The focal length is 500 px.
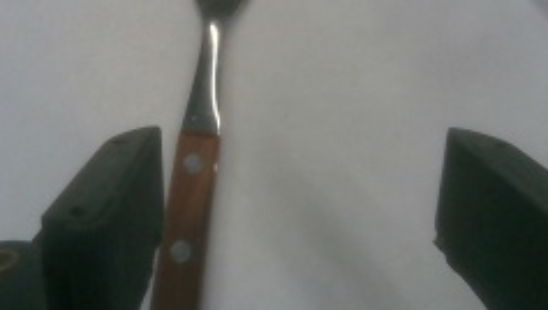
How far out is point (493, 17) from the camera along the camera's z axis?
6.89 inches

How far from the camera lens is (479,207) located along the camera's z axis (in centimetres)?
8.8

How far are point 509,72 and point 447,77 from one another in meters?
0.02

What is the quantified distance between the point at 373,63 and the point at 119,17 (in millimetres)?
91

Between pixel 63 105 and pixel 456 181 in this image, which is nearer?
pixel 456 181

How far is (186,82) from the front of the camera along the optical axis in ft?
0.56

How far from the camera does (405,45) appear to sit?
17.3 cm

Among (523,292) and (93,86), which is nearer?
(523,292)

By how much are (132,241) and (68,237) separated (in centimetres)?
1.6

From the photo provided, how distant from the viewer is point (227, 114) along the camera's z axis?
168mm

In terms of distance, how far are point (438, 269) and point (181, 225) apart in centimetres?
8.1

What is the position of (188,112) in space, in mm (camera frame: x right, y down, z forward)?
(-28, -14, 165)

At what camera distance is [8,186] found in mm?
163

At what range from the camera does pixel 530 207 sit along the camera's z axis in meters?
0.07

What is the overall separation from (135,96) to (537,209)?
131 mm

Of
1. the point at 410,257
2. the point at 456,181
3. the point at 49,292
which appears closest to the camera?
the point at 49,292

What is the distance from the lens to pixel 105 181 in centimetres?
7.8

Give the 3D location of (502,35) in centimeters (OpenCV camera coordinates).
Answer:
(7.9, -4.1, 17.4)

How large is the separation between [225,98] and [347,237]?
61 millimetres

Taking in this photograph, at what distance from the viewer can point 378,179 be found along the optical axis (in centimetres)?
16.5

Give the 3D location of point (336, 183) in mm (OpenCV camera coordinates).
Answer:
(20, 9, 165)

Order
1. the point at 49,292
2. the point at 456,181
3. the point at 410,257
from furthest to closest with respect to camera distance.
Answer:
the point at 410,257, the point at 456,181, the point at 49,292

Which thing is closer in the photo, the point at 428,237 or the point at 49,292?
the point at 49,292
